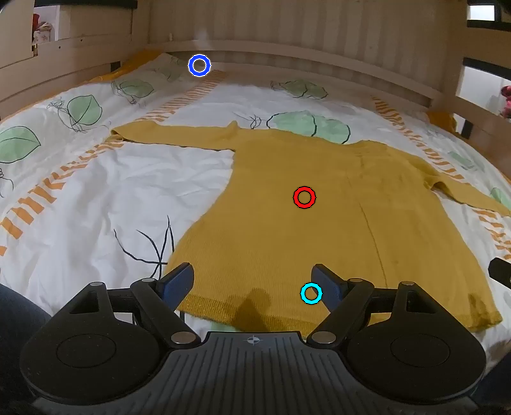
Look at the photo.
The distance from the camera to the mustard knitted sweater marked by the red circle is 30.9 cm.
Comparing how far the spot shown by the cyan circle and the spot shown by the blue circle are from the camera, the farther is the spot shown by the blue circle.
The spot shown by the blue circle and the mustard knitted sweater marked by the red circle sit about 114.0 cm from each other.
